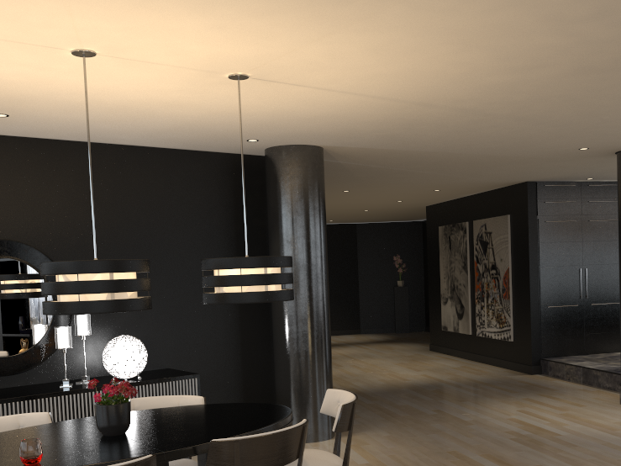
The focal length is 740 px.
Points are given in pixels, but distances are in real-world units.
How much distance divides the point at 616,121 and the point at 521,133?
0.81 metres

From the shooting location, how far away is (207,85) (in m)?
4.68

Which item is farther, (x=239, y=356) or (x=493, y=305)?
(x=493, y=305)

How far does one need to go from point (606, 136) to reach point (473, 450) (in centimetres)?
318

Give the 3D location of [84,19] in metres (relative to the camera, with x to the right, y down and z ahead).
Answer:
(-1.00, -0.94, 3.49)

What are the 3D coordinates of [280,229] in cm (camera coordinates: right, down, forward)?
(-27, -3, 687)

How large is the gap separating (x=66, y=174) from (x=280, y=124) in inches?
72.1

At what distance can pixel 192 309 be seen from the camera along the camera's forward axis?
22.5 ft

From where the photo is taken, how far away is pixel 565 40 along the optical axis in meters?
3.94

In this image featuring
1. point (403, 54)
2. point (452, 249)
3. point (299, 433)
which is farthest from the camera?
point (452, 249)

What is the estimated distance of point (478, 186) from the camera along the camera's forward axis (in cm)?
1086

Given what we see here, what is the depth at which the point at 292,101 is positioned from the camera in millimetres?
5162

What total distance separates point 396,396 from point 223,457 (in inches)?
228

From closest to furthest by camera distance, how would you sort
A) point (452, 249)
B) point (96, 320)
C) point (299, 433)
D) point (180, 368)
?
point (299, 433) → point (96, 320) → point (180, 368) → point (452, 249)

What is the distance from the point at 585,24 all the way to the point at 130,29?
86.0 inches

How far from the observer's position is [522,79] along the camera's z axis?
15.5 ft

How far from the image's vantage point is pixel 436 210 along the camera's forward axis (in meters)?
13.5

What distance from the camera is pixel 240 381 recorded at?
7.10 m

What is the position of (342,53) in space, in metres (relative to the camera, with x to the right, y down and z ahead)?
(0.17, -0.95, 4.08)

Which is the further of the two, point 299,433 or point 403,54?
point 403,54

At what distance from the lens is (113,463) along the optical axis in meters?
3.28

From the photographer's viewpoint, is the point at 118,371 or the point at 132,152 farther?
the point at 132,152

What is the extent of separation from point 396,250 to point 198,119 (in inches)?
511
